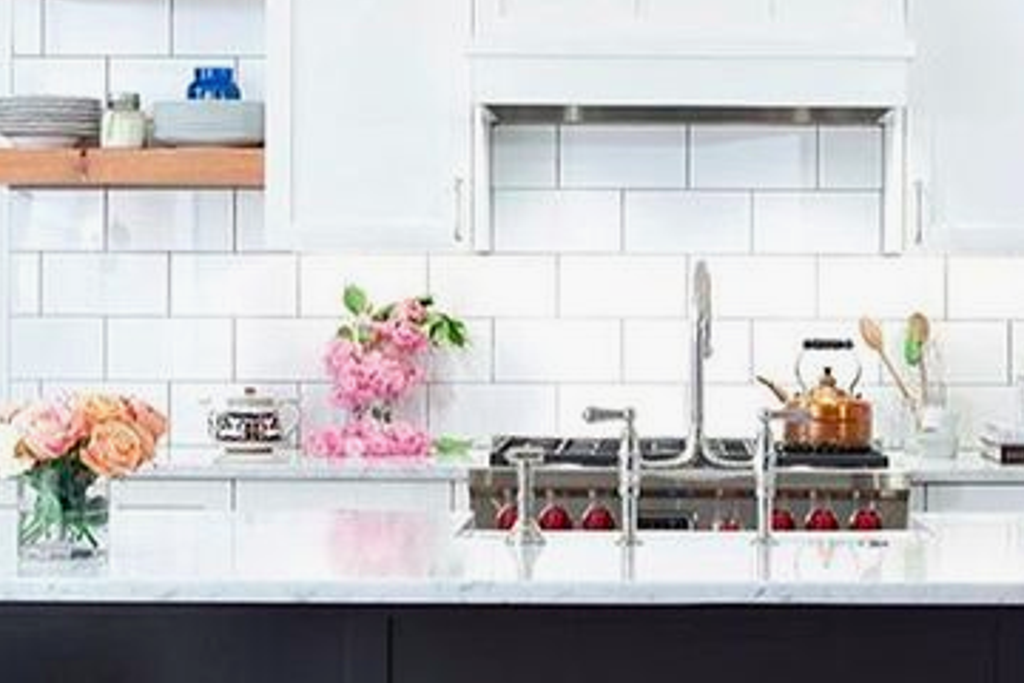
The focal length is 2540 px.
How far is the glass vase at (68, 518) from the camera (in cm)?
368.8
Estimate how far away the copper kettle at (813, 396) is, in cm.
592.6
